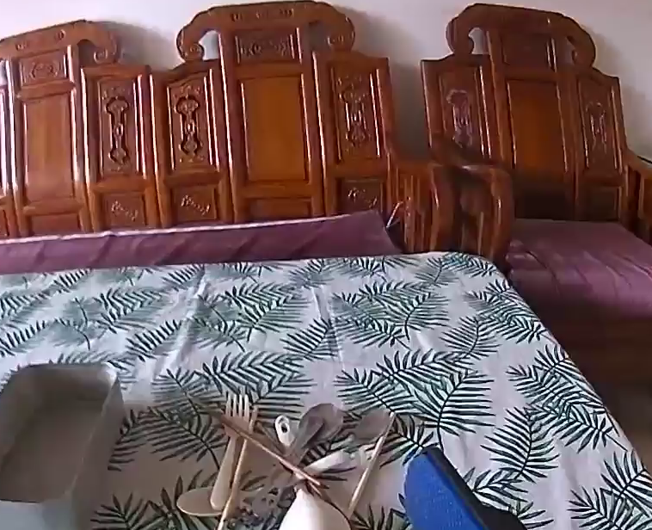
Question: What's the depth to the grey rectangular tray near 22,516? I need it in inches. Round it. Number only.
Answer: 13

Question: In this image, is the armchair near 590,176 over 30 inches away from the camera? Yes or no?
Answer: Yes

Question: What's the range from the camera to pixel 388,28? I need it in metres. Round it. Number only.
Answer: 1.50

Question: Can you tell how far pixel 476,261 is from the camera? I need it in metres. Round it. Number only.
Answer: 0.92

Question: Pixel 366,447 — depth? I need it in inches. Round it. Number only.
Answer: 19

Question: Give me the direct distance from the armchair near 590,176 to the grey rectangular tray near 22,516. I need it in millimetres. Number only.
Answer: 1702

